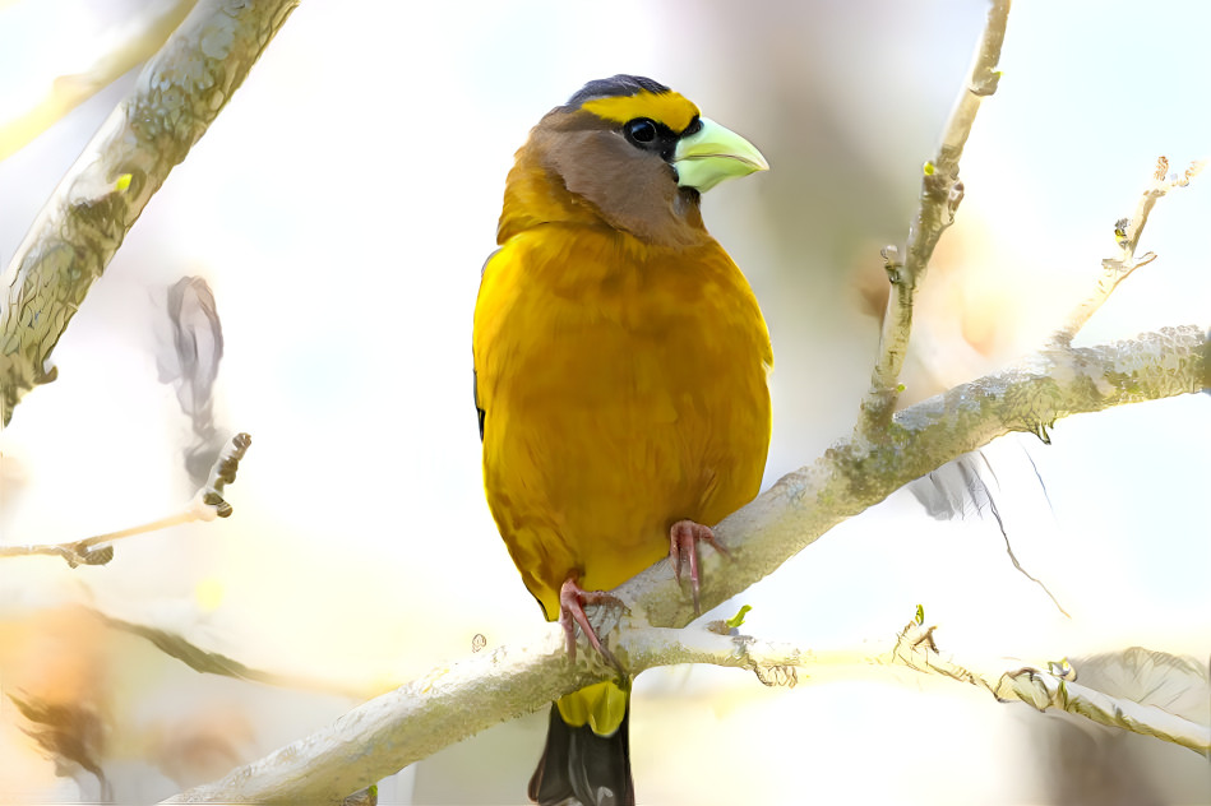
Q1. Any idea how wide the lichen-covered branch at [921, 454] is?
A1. About 1.4 centimetres across.

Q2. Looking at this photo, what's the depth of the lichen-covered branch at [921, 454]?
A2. That's 29.6 centimetres.

